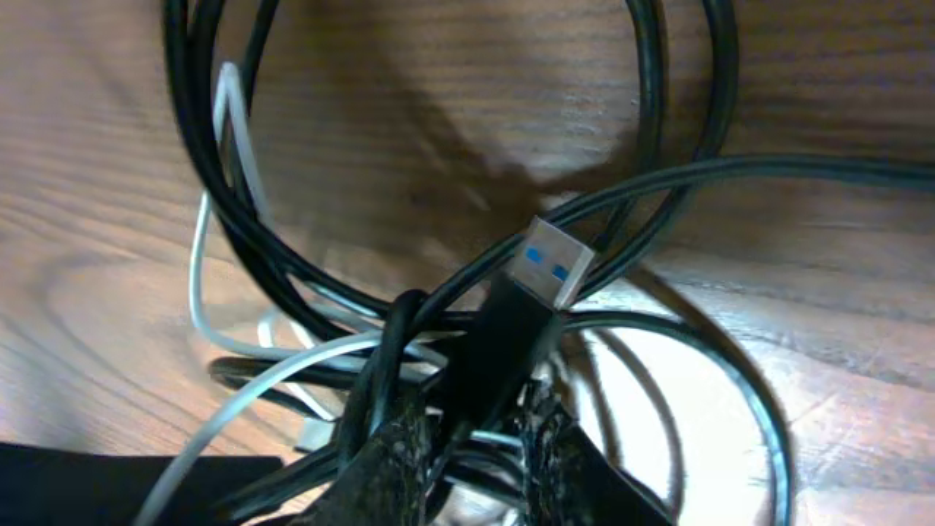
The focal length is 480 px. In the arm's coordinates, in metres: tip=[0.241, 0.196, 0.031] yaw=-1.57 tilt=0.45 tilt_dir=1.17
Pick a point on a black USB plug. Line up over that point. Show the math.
Black USB plug: at (514, 333)
Going straight down, the gripper lands at: (482, 409)
Error right in the picture ≈ 0.007 m
Error up in the picture ≈ 0.018 m
Picture right, in the arm's axes = (cos(yaw), sin(yaw)) = (cos(-1.57), sin(-1.57)) = (0.001, -1.000)
Picture up, in the arm's axes = (-sin(yaw), cos(yaw)) = (1.000, 0.001)
Move = error right × picture right + error up × picture up = 0.007 × (0.001, -1.000) + 0.018 × (1.000, 0.001) = (0.018, -0.007) m
New position = tip + move = (0.241, 0.196) + (0.018, -0.007) = (0.259, 0.189) m
Distance to move = √(0.018² + (-0.007)²) = 0.019 m
Lined up before moving (within 0.02 m)? 0.019 < 0.02, so yes
